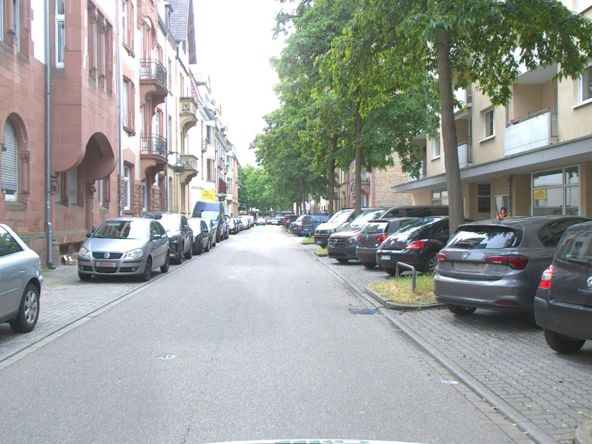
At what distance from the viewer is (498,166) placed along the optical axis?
22.1 metres

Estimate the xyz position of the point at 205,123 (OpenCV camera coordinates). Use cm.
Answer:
(-914, -951, 6056)

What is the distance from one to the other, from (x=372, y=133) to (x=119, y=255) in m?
13.9

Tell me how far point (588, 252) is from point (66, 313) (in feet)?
23.8

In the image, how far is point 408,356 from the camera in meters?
6.83

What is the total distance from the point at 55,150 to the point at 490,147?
18.4 metres

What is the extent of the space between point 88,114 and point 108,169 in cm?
327

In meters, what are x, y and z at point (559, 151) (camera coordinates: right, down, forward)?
(7.70, -1.96, 17.54)

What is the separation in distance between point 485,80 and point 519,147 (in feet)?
26.6

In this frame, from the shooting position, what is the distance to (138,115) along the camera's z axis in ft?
94.8

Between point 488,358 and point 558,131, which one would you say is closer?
point 488,358

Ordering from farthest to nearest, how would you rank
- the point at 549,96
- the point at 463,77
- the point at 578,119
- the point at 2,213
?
the point at 549,96
the point at 578,119
the point at 463,77
the point at 2,213

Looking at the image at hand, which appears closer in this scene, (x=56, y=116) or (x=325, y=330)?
(x=325, y=330)

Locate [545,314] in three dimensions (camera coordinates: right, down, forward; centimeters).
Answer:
(276, 98, 664)

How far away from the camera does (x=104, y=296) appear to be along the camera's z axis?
36.8 feet

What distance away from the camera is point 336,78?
1637 centimetres

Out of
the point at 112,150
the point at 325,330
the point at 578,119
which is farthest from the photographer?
the point at 112,150

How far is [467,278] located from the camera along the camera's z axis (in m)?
8.56

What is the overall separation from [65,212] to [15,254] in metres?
11.6

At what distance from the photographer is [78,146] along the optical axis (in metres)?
17.0

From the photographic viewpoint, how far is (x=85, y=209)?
20654 mm

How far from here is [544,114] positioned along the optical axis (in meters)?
24.1

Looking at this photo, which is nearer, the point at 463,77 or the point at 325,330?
the point at 325,330
